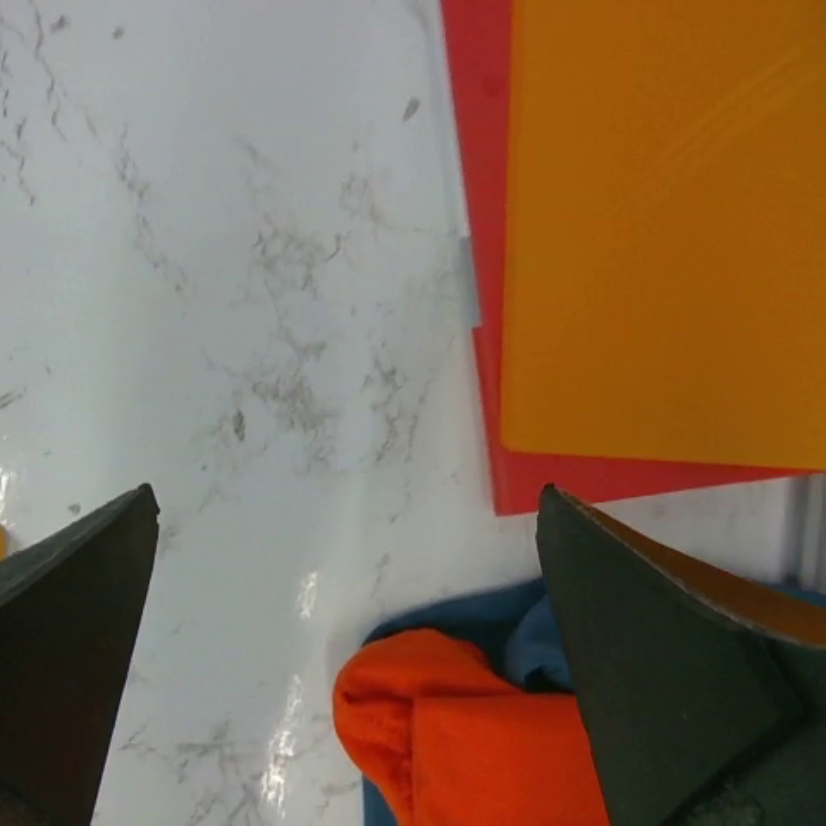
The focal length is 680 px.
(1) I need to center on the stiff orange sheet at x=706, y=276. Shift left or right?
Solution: Right.
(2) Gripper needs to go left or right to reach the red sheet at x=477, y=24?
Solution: Right.
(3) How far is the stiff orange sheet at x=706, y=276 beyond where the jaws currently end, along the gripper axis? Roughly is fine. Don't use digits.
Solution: Seven inches.
